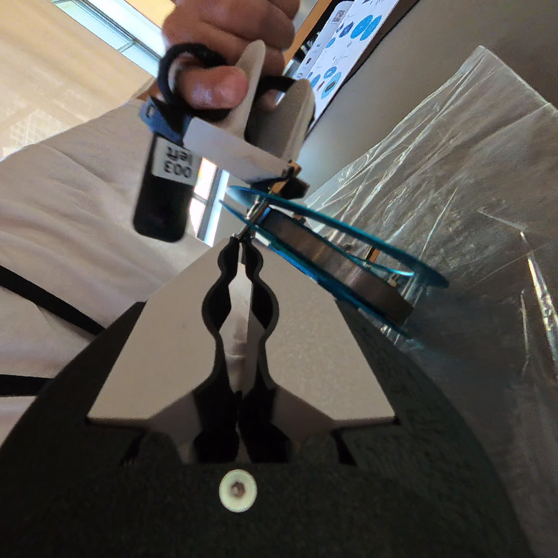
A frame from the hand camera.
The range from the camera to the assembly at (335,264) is 13.1 centimetres.
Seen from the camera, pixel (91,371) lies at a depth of 7.0 centimetres.
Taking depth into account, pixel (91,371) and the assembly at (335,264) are 9.4 centimetres apart.
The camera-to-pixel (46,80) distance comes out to 225.2 centimetres.
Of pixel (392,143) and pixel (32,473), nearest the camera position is pixel (32,473).
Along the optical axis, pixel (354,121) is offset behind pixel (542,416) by 23.4 centimetres.
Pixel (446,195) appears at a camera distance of 20.5 centimetres.
